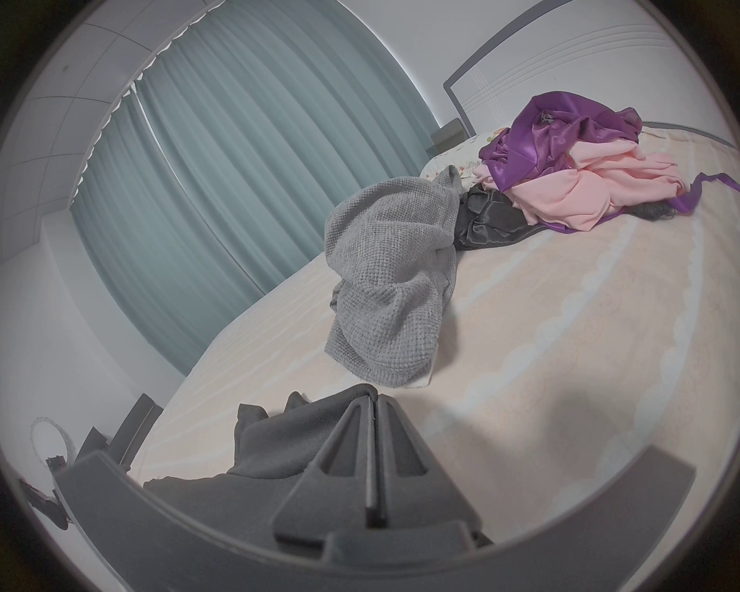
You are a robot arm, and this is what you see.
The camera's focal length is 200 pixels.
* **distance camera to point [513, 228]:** 0.19 m
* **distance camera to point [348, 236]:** 0.19 m
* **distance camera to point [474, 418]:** 0.09 m
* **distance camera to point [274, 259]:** 1.31 m
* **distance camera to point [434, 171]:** 0.77 m
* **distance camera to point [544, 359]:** 0.09 m
